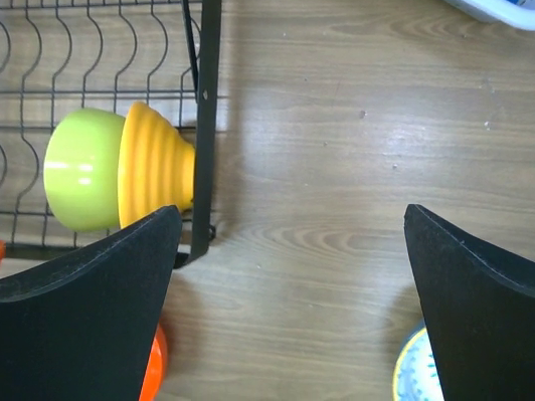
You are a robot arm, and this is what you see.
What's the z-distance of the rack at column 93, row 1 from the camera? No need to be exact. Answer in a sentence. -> It's roughly 43 cm from the lens.
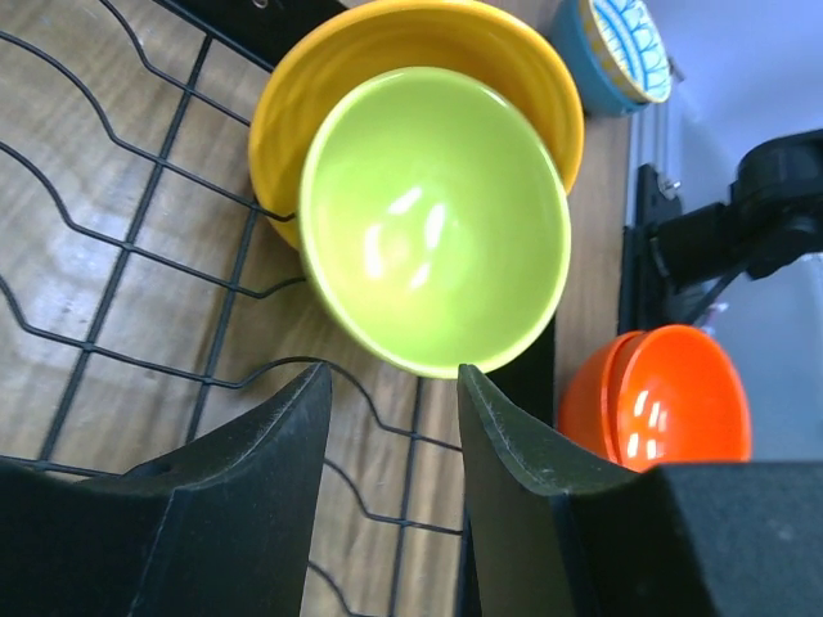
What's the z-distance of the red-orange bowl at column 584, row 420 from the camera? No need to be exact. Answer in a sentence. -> It's roughly 27 cm from the lens.
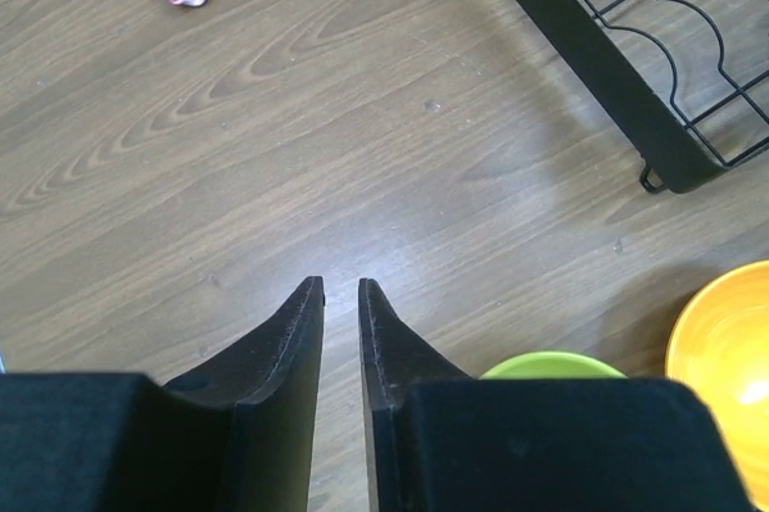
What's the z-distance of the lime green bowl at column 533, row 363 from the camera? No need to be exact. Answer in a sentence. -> It's roughly 26 cm from the lens.
